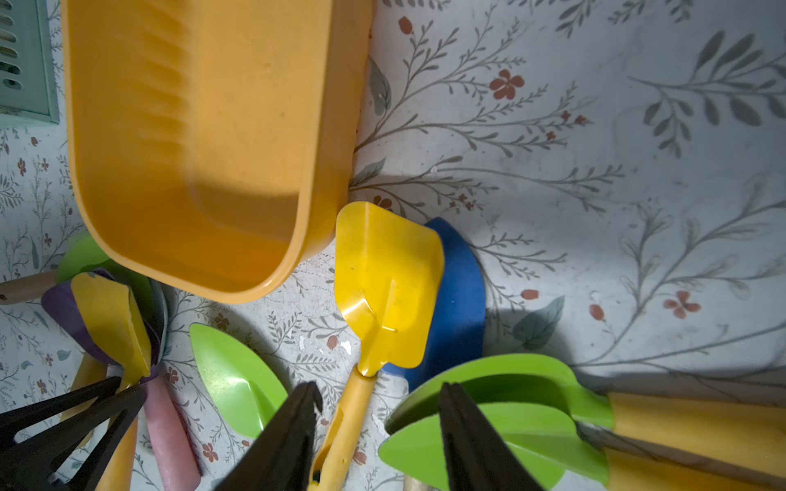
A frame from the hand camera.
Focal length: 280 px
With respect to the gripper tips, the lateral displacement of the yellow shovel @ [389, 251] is 0.4 cm right.
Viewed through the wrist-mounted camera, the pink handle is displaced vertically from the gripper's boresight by 18.6 cm down.
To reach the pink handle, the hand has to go left.
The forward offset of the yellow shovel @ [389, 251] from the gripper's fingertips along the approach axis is 7.5 cm.
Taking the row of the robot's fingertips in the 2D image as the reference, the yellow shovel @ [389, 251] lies above it.
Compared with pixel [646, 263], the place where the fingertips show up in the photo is lower.
